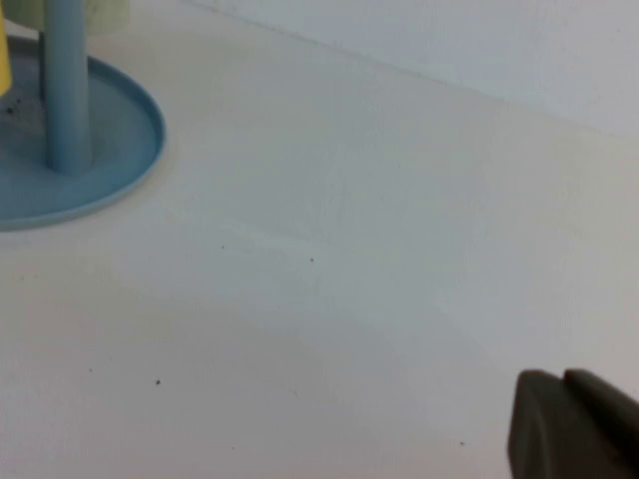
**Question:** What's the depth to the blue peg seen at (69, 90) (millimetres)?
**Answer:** Approximately 317 millimetres.

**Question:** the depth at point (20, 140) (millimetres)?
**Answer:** It's roughly 353 millimetres from the lens.

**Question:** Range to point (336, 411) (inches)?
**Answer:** The camera is 11.1 inches from point (336, 411).

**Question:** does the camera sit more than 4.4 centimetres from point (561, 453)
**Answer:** yes

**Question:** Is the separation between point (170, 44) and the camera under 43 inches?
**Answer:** yes

